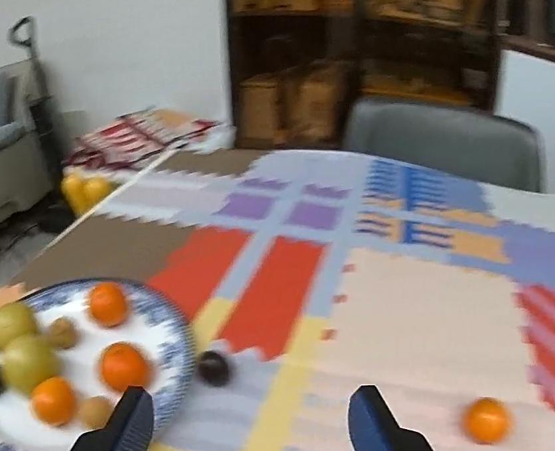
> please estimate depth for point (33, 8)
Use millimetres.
approximately 1620 millimetres
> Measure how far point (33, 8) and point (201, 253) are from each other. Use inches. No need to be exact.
approximately 80 inches
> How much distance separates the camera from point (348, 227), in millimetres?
approximately 487 millimetres
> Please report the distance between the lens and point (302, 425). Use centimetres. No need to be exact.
approximately 25 centimetres
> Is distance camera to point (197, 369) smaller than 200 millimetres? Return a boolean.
false
